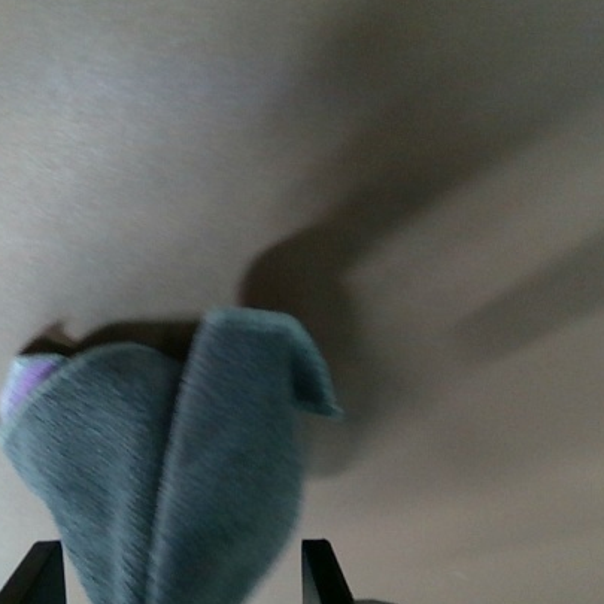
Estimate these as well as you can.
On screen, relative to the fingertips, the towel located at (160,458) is higher.
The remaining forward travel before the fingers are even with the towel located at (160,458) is 2.4 centimetres.
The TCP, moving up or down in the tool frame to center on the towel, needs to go 2.2 centimetres up.
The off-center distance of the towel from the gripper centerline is 0.9 centimetres left.
